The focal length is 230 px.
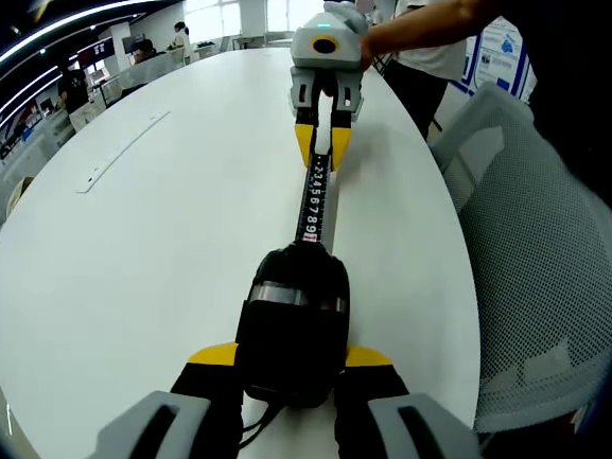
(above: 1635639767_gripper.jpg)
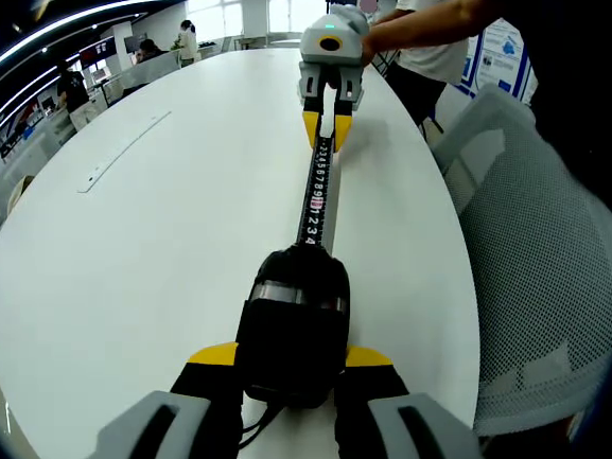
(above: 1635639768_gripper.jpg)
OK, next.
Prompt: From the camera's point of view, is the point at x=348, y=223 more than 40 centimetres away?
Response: Nope

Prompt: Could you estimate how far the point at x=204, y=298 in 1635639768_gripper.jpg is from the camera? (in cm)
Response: About 16 centimetres

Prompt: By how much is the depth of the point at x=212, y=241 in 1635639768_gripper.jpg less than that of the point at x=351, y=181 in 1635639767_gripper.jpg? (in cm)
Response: 6 centimetres

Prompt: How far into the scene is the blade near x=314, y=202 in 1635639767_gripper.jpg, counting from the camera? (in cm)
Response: About 20 centimetres

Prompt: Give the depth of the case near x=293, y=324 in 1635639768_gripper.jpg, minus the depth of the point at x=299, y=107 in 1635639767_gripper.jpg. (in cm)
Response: -14 centimetres

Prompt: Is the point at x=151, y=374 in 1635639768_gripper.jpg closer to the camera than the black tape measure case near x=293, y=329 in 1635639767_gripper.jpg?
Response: Nope

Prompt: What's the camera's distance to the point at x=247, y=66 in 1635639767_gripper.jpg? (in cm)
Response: About 76 centimetres

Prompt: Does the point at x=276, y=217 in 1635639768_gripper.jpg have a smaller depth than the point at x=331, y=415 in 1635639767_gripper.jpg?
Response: Nope

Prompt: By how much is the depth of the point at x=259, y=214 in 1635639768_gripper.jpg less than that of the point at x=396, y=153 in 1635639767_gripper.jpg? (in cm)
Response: 10 centimetres

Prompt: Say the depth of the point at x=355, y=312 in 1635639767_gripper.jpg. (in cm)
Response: About 17 centimetres

